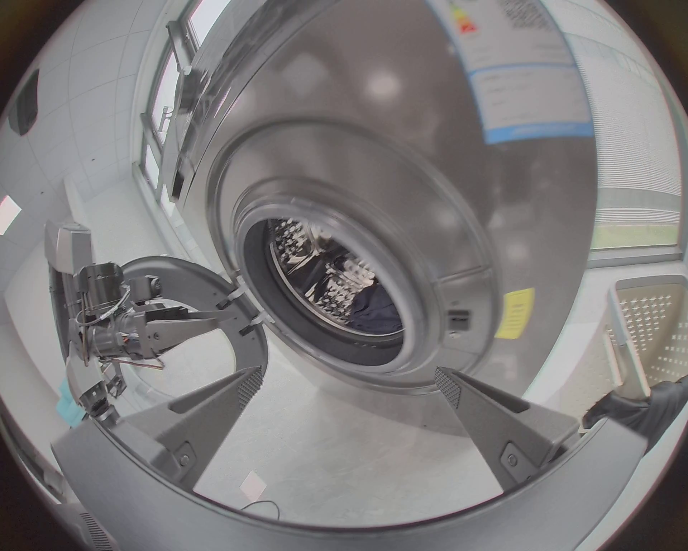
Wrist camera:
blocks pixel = Not in this picture
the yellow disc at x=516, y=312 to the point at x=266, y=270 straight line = No yellow disc in this image
